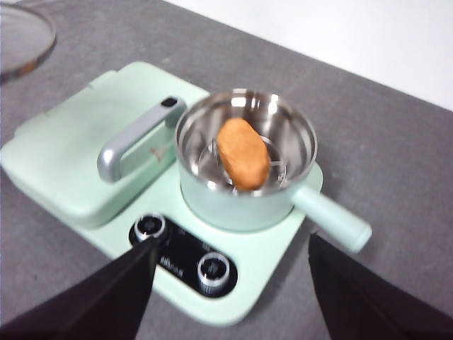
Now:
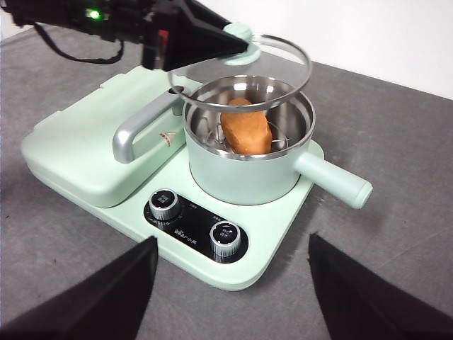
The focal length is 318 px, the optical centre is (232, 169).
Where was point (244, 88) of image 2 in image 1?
[243, 104]
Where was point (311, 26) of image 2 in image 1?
[320, 23]
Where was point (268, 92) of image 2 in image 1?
[270, 111]
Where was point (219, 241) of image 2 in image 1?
[207, 276]
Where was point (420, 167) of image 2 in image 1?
[421, 190]
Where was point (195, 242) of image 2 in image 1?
[181, 273]
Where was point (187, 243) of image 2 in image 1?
[173, 273]
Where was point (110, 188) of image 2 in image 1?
[94, 211]
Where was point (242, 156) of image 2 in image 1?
[235, 192]
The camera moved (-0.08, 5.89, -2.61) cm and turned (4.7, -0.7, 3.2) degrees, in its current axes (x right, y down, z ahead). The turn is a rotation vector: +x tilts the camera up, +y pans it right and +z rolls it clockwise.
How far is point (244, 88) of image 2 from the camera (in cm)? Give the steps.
Same point in image 1: (243, 104)
Lens distortion: small
Without the rotation = (243, 104) rotated by (-4.7, 0.7, -3.2) degrees = (244, 130)
Shift in y = 130 − 88 = 42 px
Pixels from centre = 130 − 169 = -39 px
Depth = (focal length × move down − pixels from centre × move ahead) / shift = (318 × 5.89 − (-39) × (-2.61)) / 42 = (1873.02 − 101.79) / 42 = 1771.23 / 42 = 42.2 cm
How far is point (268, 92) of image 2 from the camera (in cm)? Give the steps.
Same point in image 1: (270, 111)
Lens distortion: small
Without the rotation = (270, 111) rotated by (-4.7, 0.7, -3.2) degrees = (271, 135)
Shift in y = 135 − 92 = 43 px
Pixels from centre = 135 − 169 = -34 px
Depth = (focal length × move down − pixels from centre × move ahead) / shift = (318 × 5.89 − (-34) × (-2.61)) / 43 = (1873.02 − 88.74) / 43 = 1784.28 / 43 = 41.5 cm
